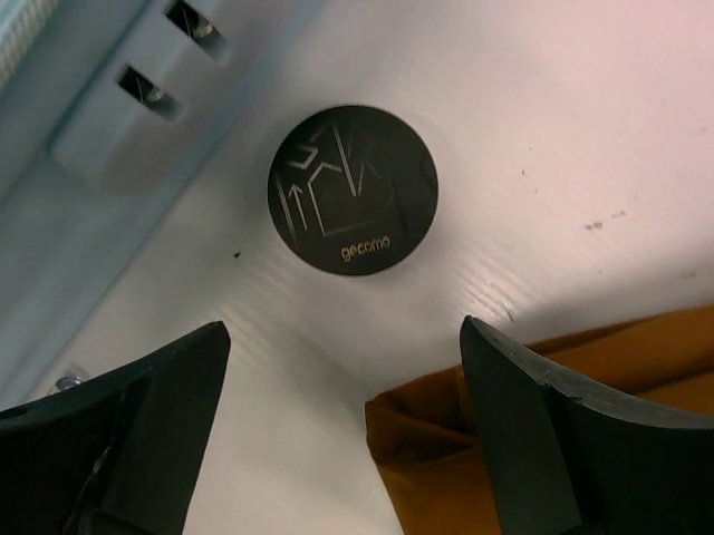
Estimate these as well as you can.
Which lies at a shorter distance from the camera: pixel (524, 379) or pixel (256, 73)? pixel (524, 379)
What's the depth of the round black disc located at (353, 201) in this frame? approx. 165 millimetres
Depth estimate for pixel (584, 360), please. approx. 161 millimetres
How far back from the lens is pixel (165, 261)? approx. 193 millimetres
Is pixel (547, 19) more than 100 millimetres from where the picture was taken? yes
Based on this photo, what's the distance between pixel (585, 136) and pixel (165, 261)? approx. 185 millimetres
